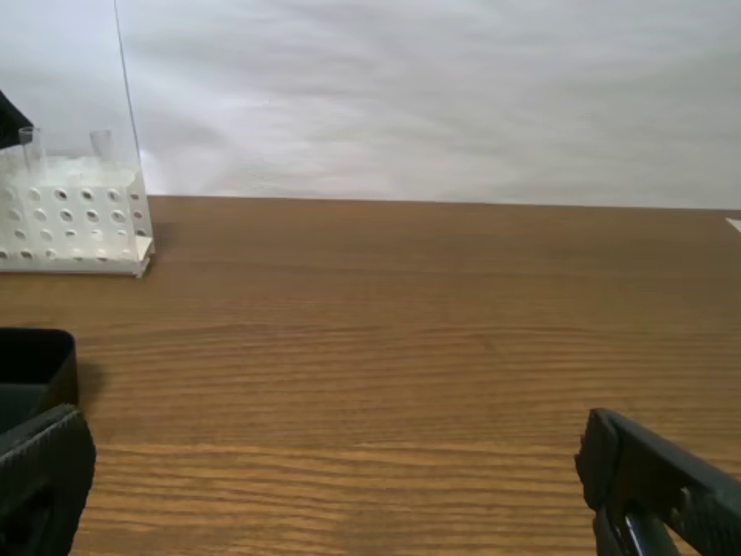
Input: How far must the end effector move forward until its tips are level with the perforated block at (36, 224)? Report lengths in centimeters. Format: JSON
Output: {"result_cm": 30.8}
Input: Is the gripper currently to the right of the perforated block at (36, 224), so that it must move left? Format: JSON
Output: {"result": true}
